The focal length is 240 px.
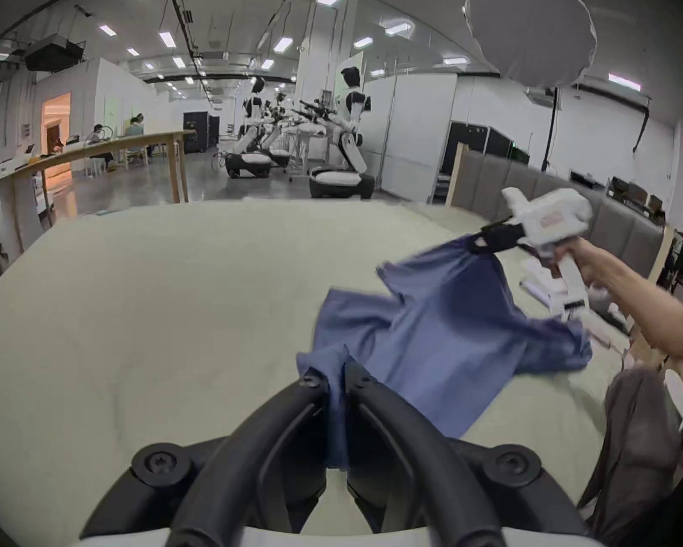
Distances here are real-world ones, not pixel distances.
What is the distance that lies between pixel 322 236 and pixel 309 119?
7.701 ft

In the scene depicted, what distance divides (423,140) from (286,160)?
277.4 cm

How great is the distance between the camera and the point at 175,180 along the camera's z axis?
1297mm

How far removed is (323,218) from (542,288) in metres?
0.747

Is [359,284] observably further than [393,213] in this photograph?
No

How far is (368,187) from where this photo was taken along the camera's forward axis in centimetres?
251.6

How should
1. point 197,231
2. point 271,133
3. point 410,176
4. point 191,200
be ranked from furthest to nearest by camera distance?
point 271,133
point 410,176
point 191,200
point 197,231

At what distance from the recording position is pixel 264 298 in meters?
0.396

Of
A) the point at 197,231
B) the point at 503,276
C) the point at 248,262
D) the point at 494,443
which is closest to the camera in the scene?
the point at 494,443

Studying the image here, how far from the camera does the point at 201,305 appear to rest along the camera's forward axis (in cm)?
35.3

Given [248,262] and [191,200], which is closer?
[248,262]

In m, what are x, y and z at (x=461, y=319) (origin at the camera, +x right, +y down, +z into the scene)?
(0.205, 0.081, 0.379)

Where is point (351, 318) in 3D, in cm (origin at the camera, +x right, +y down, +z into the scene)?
(1.6, 6.8, 36.4)

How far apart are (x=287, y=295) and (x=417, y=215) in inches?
30.46

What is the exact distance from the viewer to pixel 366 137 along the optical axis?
3.483 meters

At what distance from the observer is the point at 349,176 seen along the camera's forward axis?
7.998 ft

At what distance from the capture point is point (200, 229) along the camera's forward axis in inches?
23.42

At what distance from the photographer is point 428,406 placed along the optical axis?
0.245 meters

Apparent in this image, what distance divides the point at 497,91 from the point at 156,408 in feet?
26.469

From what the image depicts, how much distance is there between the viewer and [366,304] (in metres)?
0.395

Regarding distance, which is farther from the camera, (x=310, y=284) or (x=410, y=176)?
(x=410, y=176)

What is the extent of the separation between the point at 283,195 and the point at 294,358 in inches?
105.44

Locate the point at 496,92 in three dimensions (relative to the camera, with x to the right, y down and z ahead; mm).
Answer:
(4351, -4926, 4510)
